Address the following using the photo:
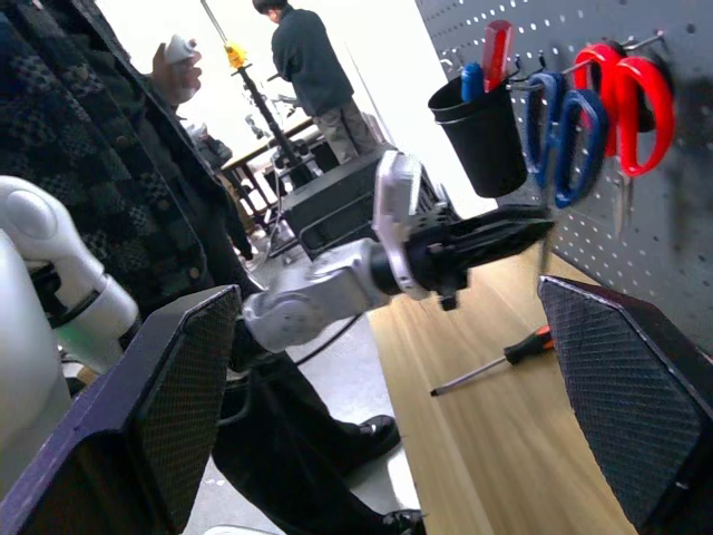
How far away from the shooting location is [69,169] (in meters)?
0.542

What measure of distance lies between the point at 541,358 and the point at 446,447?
14.5cm

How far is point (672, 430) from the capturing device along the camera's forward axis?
0.062 m

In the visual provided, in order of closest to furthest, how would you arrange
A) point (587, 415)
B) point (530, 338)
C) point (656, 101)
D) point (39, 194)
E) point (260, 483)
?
1. point (587, 415)
2. point (656, 101)
3. point (39, 194)
4. point (530, 338)
5. point (260, 483)

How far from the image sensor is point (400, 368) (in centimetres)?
59.3

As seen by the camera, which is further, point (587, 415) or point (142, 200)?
point (142, 200)

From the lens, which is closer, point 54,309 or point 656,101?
point 656,101

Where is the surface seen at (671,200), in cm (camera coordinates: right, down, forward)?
(24.0, -5.0, 32.7)

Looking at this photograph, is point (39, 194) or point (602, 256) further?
point (602, 256)

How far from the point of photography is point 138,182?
2.007 ft

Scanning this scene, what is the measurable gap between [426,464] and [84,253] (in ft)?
1.213

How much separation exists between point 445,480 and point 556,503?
0.337 ft

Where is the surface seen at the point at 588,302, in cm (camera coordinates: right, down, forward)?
(4.5, 0.7, 8.3)

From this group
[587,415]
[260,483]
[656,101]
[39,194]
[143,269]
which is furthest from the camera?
[260,483]

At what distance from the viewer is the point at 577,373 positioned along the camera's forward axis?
0.290 feet

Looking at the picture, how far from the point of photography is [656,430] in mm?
65

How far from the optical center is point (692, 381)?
2.36 inches

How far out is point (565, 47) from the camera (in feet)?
1.155

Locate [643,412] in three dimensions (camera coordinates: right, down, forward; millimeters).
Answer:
(45, 23, 68)

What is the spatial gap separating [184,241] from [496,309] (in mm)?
444

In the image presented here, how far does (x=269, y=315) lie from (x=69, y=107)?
396 mm

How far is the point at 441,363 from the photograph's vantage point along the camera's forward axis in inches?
22.02

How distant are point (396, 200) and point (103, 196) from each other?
0.417m
